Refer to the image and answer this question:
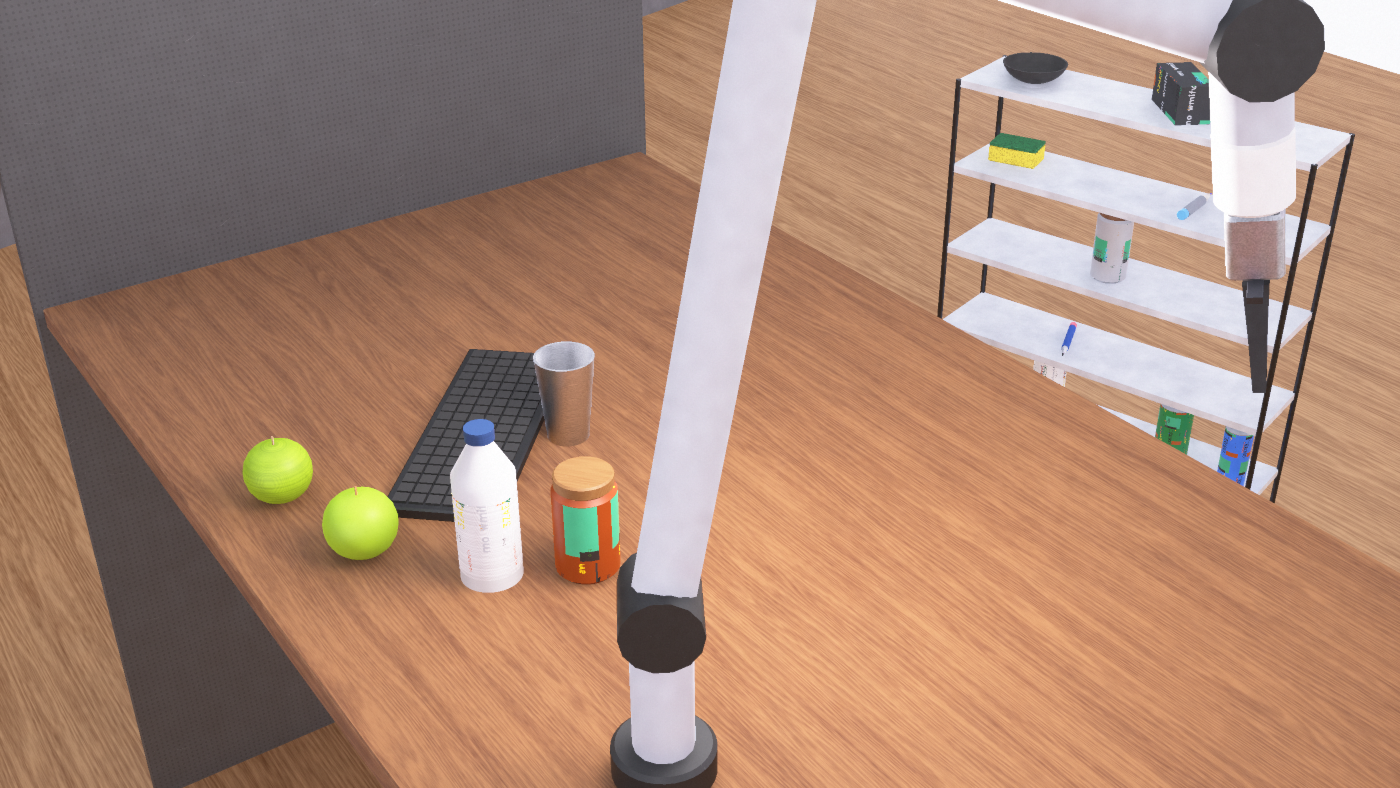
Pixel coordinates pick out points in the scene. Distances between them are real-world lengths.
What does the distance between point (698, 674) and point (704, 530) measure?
0.305 meters

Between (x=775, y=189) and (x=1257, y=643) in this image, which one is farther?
(x=1257, y=643)

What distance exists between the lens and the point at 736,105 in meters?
1.031

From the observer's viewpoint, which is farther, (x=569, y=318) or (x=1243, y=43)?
(x=569, y=318)

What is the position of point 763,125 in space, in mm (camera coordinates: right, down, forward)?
(42, -178, 1035)

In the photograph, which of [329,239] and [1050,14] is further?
[329,239]

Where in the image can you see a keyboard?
(465,399)

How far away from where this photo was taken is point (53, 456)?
348.2cm

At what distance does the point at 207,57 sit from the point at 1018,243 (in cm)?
167.9

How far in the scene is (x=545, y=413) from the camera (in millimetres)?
1803

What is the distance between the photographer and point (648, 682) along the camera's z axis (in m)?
1.277

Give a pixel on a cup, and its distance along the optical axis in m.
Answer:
(565, 390), 1.768 m

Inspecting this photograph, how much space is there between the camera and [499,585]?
1578mm

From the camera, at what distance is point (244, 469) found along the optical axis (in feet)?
5.554

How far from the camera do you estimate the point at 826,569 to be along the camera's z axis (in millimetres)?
1609

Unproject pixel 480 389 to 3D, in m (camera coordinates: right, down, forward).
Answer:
(-0.267, -0.005, 1.897)

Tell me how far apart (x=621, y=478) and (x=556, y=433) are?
0.345ft

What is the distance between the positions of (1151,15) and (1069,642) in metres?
0.701

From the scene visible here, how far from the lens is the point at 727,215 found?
1068 millimetres
